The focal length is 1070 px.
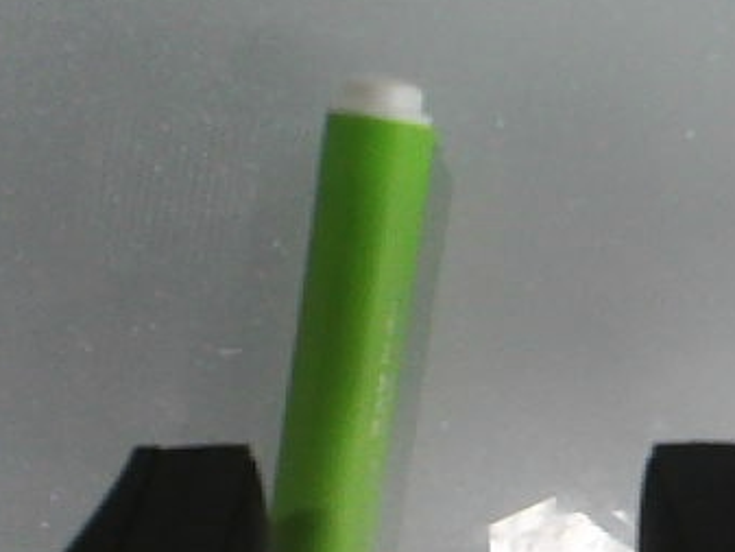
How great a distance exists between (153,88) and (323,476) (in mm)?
63

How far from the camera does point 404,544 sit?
16.9cm

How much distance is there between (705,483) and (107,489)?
99mm

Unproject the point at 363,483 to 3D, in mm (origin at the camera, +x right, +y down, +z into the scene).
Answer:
(-1, 30, 159)

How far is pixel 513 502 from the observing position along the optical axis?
16.7 cm

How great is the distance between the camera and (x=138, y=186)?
0.538ft

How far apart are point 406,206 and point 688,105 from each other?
0.047m

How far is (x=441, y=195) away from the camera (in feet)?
0.537

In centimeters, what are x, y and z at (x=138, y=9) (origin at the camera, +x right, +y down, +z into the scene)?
(-3.4, -4.0, 16.2)

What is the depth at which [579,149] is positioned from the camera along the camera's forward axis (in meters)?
0.162

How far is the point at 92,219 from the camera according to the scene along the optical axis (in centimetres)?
16.5

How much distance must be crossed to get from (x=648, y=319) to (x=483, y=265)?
2.7 centimetres

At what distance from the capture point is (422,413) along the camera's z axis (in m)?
0.167

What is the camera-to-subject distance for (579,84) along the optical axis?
0.161 metres

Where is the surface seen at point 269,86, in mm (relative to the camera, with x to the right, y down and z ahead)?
(-15, -29, 163)

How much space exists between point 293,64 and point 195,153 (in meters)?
0.020

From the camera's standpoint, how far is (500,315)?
0.165m

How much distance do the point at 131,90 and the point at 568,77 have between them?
66 millimetres

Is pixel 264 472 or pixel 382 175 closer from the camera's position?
pixel 382 175
